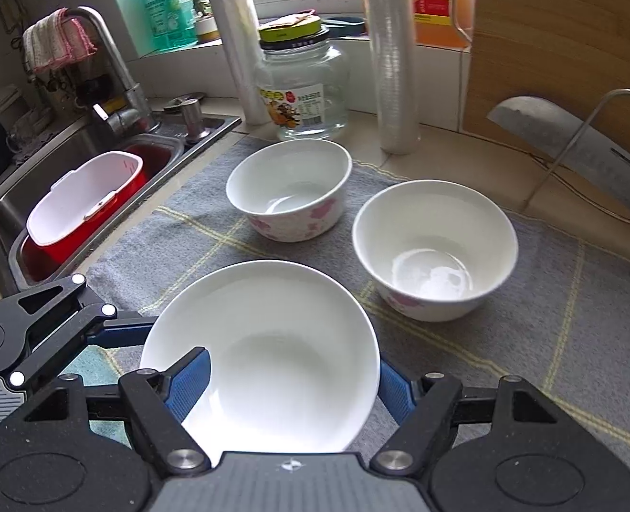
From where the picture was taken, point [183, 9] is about 0.52 m away.
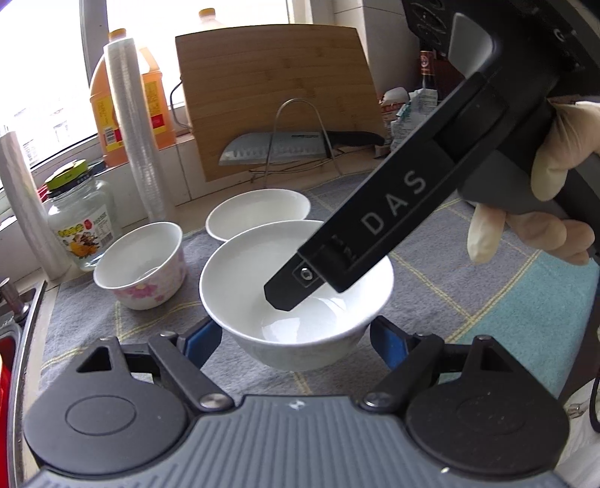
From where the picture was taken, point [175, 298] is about 0.26 m away.
